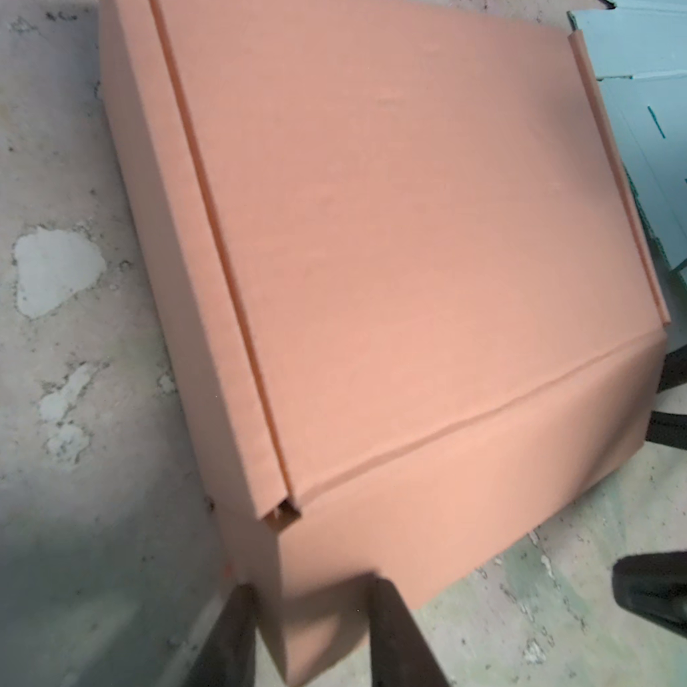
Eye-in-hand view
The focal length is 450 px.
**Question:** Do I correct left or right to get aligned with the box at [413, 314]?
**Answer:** Right, I think.

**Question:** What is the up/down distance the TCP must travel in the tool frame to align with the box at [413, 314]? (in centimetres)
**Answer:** Approximately 4.8 centimetres up.

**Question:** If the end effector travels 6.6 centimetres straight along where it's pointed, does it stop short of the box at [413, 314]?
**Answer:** Nope

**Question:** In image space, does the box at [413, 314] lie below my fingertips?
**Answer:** Nope.

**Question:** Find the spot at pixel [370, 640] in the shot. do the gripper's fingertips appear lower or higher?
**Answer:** In the shot, the gripper's fingertips appear higher than the spot at pixel [370, 640].

